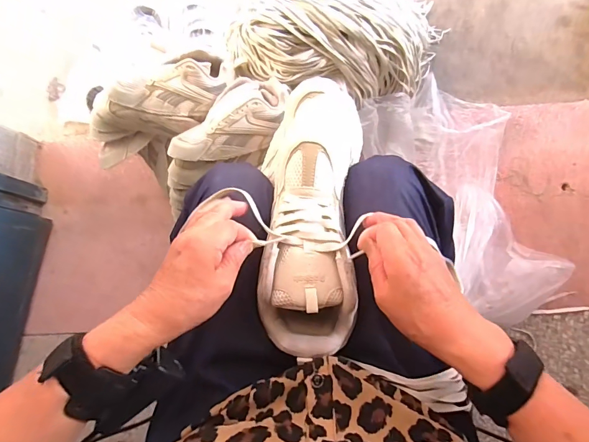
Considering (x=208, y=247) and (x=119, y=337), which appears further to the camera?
(x=208, y=247)

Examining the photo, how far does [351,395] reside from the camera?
33.7cm

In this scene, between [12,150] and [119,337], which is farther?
[12,150]

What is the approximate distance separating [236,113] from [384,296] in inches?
17.26

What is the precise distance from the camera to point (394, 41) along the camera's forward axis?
713 mm

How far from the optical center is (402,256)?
0.958ft

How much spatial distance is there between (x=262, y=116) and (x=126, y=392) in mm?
463

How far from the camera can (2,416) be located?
246 millimetres

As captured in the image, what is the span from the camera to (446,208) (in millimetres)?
426

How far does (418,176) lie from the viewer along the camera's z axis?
41.8 cm

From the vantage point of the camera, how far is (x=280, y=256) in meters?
0.36

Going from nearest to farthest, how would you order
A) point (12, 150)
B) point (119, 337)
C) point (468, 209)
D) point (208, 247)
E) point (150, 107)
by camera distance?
point (119, 337)
point (208, 247)
point (150, 107)
point (468, 209)
point (12, 150)

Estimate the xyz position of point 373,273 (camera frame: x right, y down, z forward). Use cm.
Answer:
(6.9, 4.5, 31.7)

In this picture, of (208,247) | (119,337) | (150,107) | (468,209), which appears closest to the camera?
(119,337)

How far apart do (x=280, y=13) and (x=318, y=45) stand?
0.286 ft

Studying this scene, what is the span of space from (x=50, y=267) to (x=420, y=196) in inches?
35.54

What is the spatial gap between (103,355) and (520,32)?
46.20 inches

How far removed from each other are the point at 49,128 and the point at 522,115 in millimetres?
1252

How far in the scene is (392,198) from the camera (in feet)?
1.28

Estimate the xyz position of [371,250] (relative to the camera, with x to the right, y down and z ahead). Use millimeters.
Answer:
(70, 26, 328)

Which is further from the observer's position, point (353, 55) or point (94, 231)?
point (94, 231)

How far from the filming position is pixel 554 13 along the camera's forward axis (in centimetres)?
94.6

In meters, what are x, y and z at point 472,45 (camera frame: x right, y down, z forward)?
(0.489, -0.481, 0.967)
